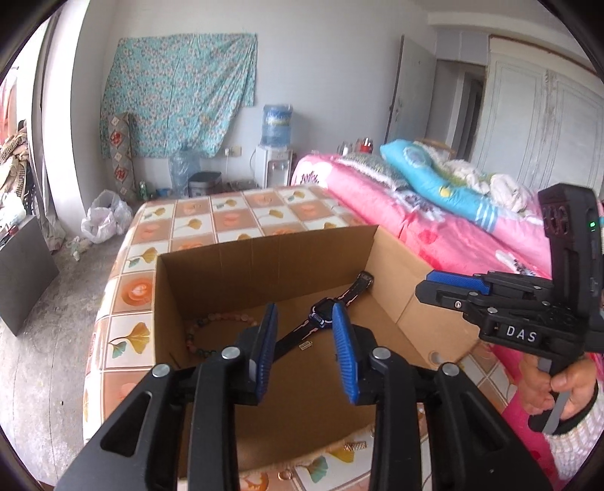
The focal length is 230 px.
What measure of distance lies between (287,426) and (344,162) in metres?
0.89

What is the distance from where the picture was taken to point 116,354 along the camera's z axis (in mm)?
213

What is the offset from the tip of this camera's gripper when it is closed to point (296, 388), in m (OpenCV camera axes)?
(-0.006, 0.120, 0.105)

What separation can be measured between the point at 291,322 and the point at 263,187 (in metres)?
1.97

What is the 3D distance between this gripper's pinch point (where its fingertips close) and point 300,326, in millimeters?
187

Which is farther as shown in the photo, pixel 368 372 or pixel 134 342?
pixel 134 342

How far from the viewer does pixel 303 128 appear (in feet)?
6.86

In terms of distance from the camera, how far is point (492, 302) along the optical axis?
0.11 metres

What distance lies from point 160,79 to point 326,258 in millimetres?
2099

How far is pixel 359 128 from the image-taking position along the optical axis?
90.54 inches

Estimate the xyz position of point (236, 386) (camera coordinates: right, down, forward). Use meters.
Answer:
(-0.023, 0.045, 0.068)

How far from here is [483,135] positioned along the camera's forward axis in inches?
74.87

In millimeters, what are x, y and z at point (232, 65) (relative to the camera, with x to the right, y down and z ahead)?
(-606, -1639, 1445)

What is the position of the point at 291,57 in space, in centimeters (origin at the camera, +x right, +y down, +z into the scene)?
(-9.6, -183.6, 159.2)

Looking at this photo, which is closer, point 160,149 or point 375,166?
point 375,166

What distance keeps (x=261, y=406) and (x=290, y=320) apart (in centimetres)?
13.2

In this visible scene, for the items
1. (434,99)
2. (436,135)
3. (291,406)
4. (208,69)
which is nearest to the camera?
(291,406)

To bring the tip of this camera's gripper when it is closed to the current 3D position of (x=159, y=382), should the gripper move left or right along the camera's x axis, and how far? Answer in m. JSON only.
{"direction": "left", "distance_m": 0.049}

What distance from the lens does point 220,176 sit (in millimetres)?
1704

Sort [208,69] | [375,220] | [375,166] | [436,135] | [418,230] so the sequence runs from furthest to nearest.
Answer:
[436,135] → [208,69] → [375,166] → [375,220] → [418,230]

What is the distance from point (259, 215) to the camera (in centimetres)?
57.2

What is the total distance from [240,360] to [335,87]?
100.88 inches

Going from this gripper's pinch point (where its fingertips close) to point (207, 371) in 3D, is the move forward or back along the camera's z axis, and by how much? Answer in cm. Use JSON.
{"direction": "back", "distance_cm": 5.9}

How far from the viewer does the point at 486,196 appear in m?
0.77

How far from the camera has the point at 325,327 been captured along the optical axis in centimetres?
30.9

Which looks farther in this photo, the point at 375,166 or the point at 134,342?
the point at 375,166

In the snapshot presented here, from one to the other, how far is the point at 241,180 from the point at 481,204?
2053 millimetres
